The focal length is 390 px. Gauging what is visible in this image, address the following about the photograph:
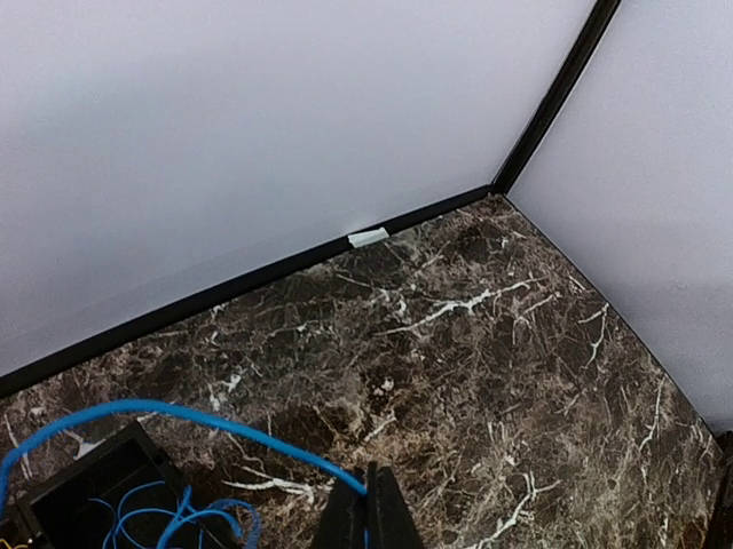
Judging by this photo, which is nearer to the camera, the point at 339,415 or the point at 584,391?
the point at 339,415

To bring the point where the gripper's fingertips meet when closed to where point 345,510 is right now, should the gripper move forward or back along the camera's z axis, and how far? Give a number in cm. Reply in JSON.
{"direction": "back", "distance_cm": 2.2}

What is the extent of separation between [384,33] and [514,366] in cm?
40.7

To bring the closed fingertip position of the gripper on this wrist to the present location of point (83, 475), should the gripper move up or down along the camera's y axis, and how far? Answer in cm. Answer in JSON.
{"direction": "down", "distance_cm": 8.7}

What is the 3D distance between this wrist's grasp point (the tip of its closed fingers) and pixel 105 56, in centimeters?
26.5

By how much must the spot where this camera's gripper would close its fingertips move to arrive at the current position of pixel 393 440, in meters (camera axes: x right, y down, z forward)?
(0.033, 0.109, 0.273)

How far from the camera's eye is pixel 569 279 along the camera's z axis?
608mm

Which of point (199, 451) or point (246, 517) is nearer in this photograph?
point (246, 517)

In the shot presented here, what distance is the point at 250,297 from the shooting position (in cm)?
42.4

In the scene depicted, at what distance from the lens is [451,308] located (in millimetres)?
495

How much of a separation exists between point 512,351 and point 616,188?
1.264 feet

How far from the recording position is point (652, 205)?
54.4 centimetres

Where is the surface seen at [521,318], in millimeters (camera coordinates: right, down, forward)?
(231, 60, 517)

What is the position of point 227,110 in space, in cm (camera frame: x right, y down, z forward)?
(-10.3, -13.1, 28.1)

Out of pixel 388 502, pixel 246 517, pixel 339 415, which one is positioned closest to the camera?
pixel 388 502

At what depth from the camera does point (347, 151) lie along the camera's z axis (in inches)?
16.39

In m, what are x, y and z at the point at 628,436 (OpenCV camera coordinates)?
(0.384, 0.228, 0.434)

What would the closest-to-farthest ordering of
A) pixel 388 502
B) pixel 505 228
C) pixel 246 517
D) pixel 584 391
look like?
1. pixel 388 502
2. pixel 246 517
3. pixel 584 391
4. pixel 505 228

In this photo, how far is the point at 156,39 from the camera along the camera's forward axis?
0.650 ft

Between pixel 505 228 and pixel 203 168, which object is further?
pixel 505 228

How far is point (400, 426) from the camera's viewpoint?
0.378 meters

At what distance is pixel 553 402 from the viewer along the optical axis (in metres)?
0.442

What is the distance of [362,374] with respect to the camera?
404 mm

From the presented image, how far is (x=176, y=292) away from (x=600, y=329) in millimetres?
618

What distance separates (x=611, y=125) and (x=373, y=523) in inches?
28.70

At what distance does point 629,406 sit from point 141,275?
66.0 cm

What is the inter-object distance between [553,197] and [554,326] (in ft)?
0.992
